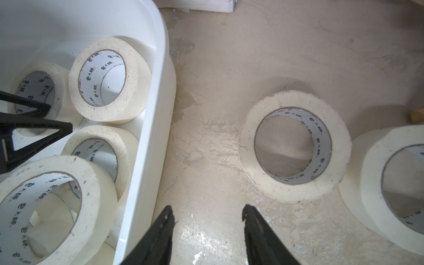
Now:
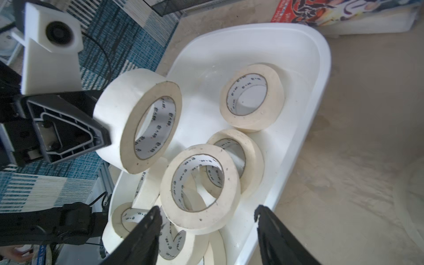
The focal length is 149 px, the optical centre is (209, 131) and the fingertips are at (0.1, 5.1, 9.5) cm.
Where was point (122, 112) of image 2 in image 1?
out of view
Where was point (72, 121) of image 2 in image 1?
out of view
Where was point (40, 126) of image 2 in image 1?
out of view
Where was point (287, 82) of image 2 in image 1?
[149, 59]
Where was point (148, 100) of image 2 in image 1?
out of view
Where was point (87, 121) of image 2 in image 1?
out of view
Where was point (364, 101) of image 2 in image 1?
[213, 76]
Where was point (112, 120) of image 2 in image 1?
out of view
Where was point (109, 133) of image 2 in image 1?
out of view
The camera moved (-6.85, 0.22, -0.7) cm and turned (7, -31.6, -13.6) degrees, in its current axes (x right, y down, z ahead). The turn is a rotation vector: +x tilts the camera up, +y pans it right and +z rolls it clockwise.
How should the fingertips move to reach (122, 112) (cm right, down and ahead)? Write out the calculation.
Match in image 1: out of view, so can't triangulate
Estimated depth ≈ 13.4 cm
Right of the camera ≈ -7.8 cm
Down from the camera ≈ -1.5 cm
From the fingertips = (right, down, depth) - fingertips = (-7.8, -1.5, 13.4) - (0.1, 5.1, 9.5) = (-7.9, -6.6, 3.9) cm
Between the fingers? no
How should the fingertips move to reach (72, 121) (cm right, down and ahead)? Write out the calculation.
Match in image 1: out of view, so can't triangulate
Estimated depth ≈ 14.1 cm
Right of the camera ≈ -13.0 cm
Down from the camera ≈ -0.8 cm
From the fingertips = (right, down, depth) - fingertips = (-13.0, -0.8, 14.1) - (0.1, 5.1, 9.5) = (-13.1, -5.9, 4.6) cm
Between the fingers? no
